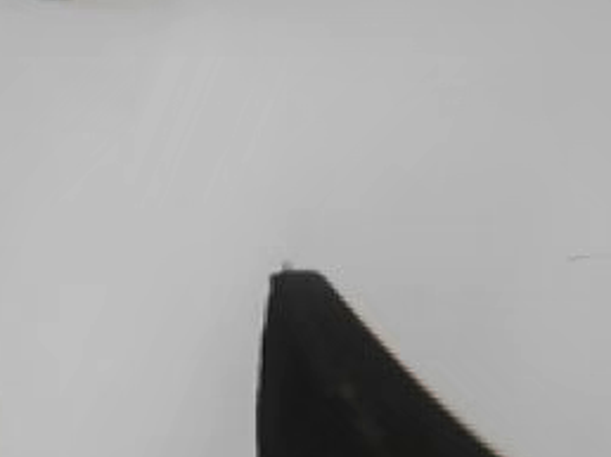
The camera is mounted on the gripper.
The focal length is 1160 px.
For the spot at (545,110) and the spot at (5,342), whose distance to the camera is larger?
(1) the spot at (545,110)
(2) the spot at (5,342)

1

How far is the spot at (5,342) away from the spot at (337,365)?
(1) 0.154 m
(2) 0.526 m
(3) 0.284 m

3

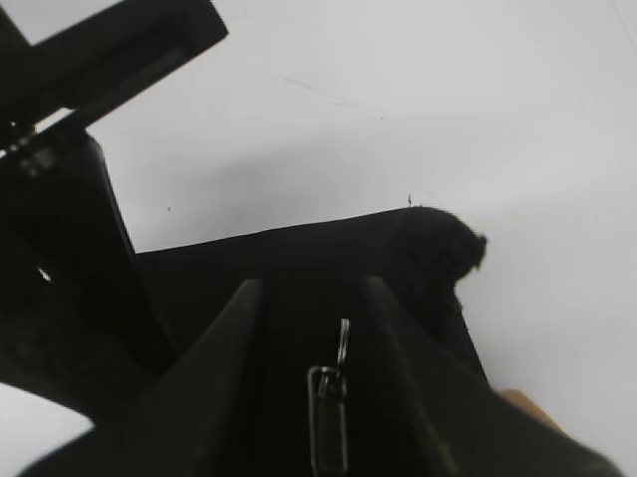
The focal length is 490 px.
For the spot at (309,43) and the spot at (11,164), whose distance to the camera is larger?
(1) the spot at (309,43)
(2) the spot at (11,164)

1

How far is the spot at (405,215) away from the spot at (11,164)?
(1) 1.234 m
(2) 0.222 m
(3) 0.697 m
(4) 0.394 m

2

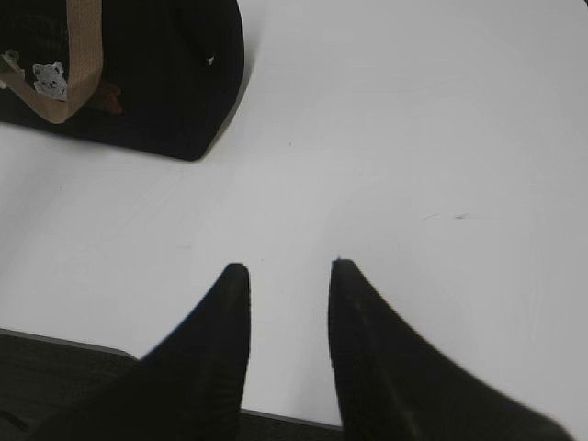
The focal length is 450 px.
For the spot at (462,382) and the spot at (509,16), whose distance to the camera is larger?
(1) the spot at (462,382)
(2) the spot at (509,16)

2

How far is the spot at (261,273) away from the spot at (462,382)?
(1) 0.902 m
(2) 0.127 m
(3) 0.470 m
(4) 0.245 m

4

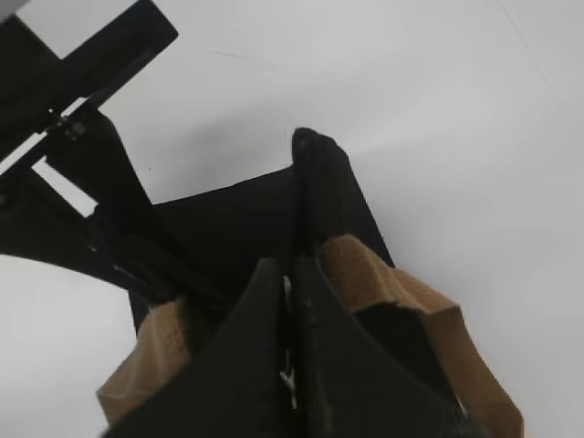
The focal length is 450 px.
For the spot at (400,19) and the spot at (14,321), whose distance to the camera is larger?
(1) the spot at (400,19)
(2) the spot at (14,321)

1

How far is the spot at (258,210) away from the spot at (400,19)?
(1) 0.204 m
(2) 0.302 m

1

